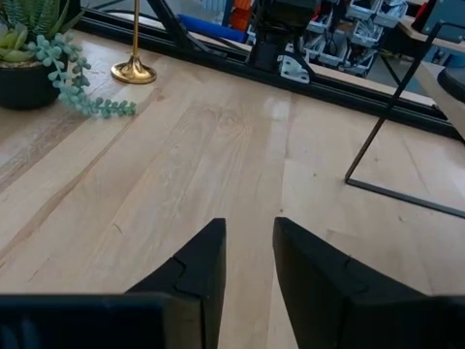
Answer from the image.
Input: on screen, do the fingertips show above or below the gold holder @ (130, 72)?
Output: below
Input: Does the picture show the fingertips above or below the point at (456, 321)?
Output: above
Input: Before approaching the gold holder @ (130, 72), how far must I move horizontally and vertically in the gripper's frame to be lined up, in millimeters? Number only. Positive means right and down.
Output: (-143, -40)
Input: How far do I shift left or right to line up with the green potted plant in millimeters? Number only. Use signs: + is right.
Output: -210
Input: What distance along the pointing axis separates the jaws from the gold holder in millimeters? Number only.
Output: 395
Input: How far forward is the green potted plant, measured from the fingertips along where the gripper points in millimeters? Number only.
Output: 236
